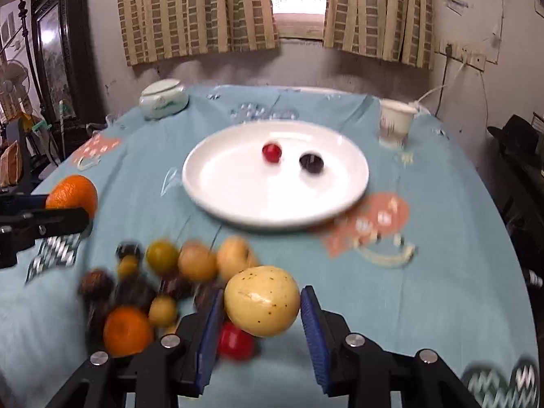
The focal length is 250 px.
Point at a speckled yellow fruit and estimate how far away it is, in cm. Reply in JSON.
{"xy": [262, 301], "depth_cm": 10.2}
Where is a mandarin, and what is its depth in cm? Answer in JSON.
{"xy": [73, 194], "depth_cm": 13.3}
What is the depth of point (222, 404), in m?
0.160
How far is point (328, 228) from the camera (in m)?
0.282
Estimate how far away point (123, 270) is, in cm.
23.2
